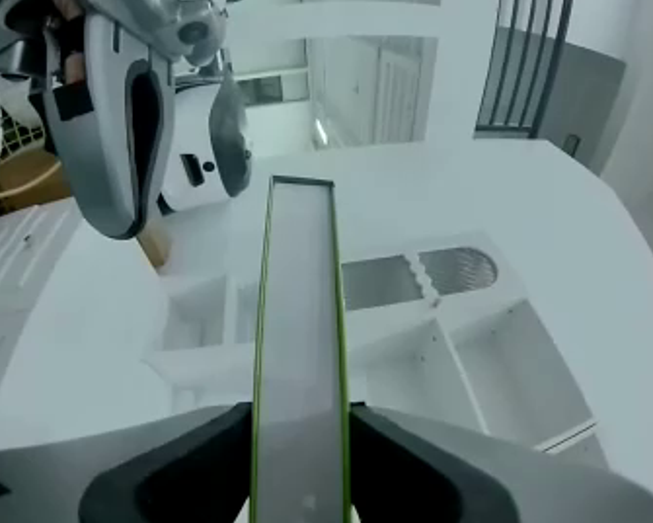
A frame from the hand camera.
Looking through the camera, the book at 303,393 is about 0.10 metres away.
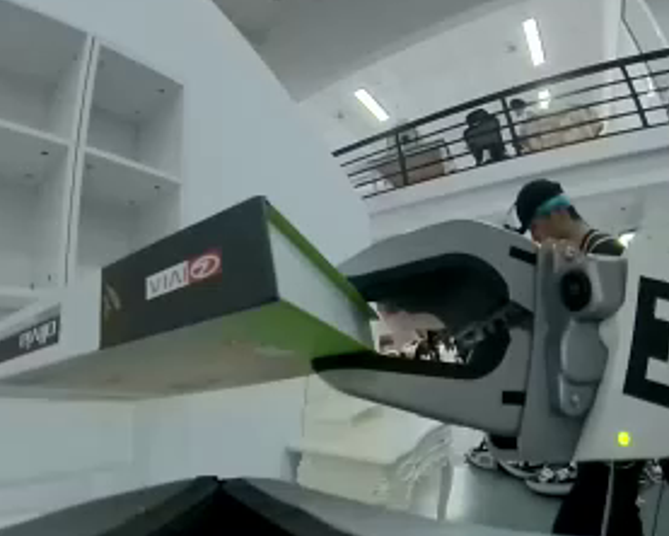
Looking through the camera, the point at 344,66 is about 4.32 metres away.
